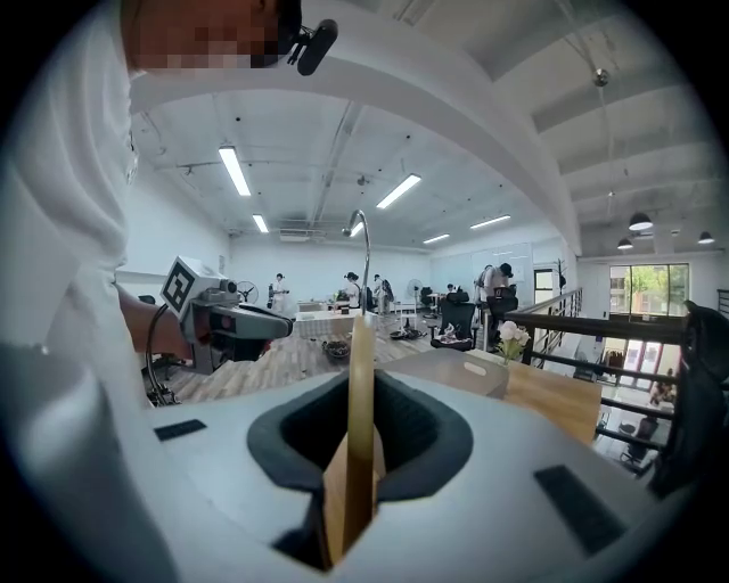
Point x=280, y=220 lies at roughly 4.82 m from the camera.
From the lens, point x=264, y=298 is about 5.00 m away.
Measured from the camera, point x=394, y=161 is 2.84 m away.
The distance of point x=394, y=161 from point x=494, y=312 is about 3.19 m.
